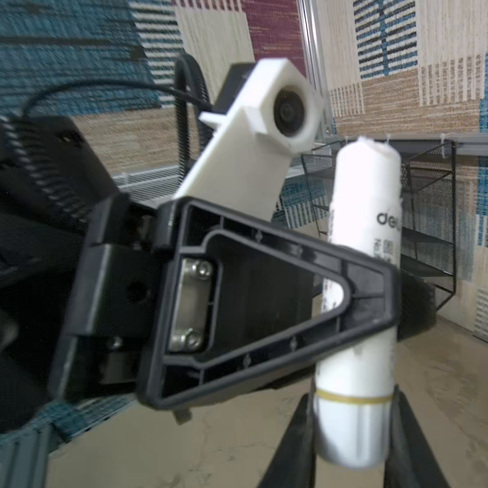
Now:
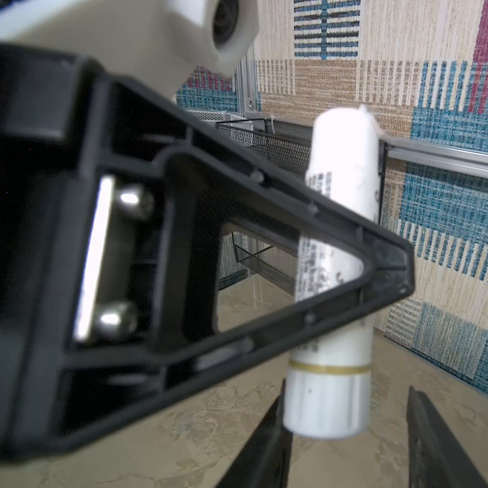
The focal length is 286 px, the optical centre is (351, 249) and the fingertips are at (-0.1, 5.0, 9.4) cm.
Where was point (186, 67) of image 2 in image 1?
[280, 158]
